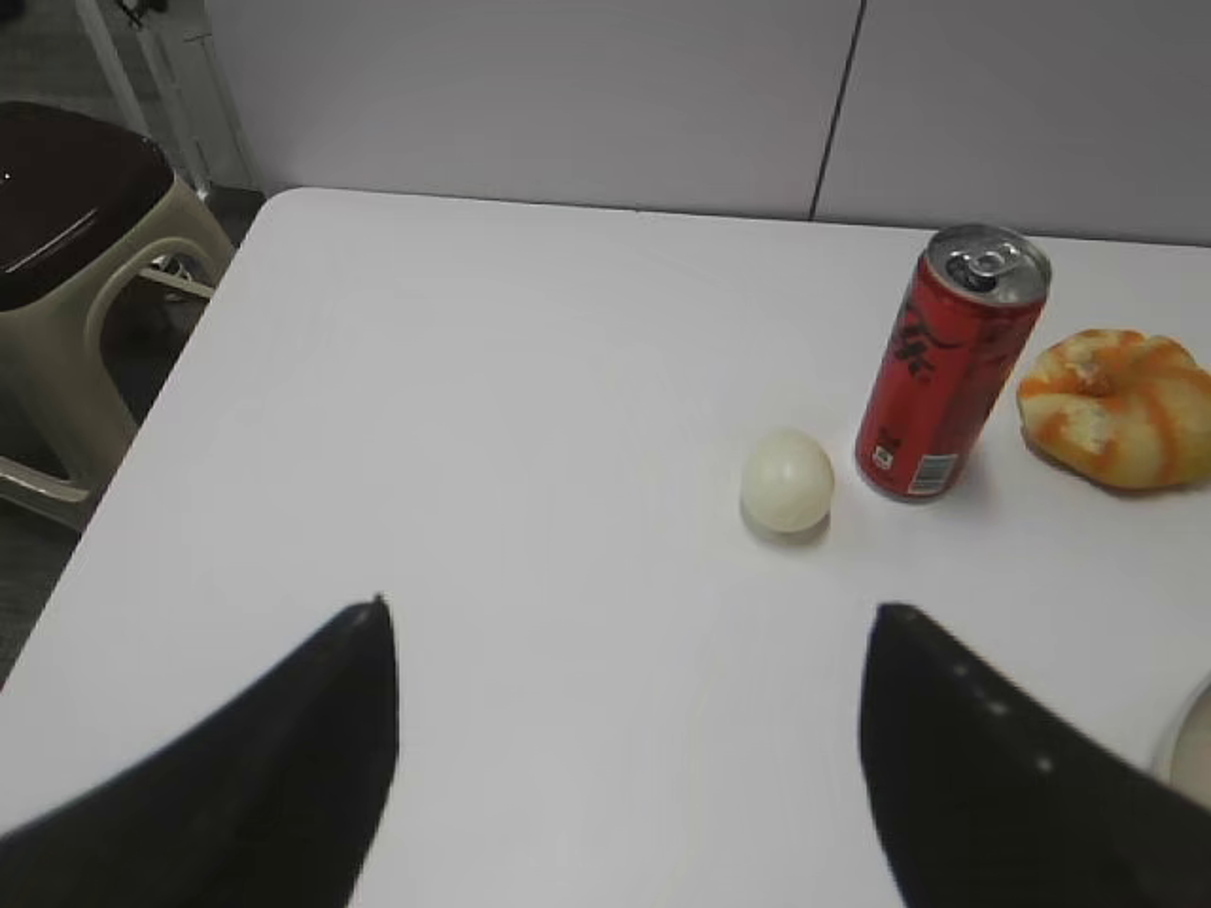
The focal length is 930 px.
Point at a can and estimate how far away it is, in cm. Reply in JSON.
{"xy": [981, 279], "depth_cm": 39.9}
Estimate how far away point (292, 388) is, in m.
0.54
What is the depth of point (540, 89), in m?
0.60
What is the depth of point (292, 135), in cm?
63.6
